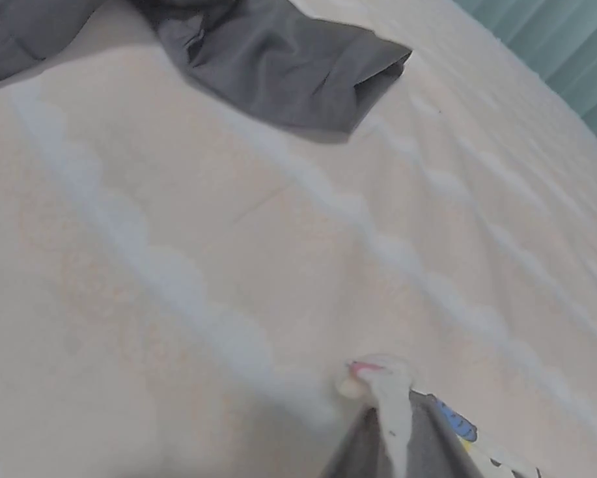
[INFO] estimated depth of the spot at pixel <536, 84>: 621 mm.
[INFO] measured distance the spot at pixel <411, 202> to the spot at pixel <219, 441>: 139 mm.
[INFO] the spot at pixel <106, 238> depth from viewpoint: 109 mm.
